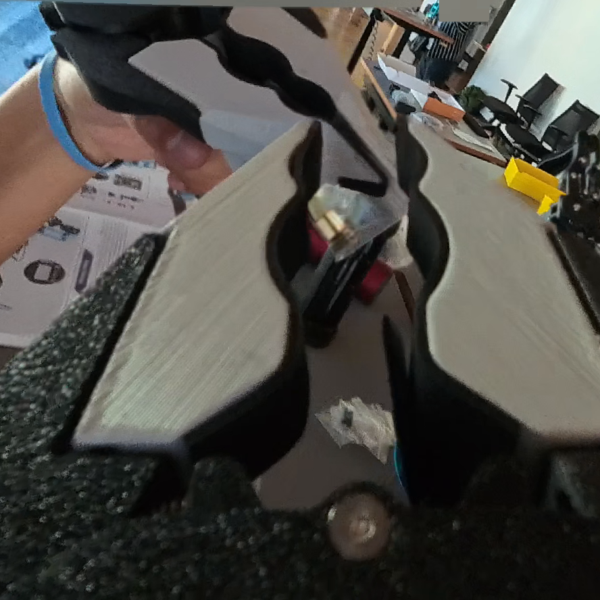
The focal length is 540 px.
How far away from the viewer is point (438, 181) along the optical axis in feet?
0.336

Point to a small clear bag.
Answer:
(349, 421)

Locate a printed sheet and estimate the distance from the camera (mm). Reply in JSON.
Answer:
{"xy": [55, 259], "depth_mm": 591}

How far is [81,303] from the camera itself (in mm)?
87

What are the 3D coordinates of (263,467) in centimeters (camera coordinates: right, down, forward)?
(-0.4, 2.1, 8.2)

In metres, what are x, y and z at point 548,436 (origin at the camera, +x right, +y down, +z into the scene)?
(0.029, 0.015, 0.065)

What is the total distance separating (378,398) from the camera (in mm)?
631

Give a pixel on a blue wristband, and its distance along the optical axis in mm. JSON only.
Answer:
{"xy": [55, 119], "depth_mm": 284}

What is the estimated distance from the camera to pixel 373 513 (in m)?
0.060

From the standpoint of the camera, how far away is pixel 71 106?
27.3 cm

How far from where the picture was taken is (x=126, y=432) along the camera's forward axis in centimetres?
7.2

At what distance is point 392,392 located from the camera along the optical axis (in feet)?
2.047

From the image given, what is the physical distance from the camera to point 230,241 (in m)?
0.094

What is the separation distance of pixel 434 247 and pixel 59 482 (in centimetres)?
6.3
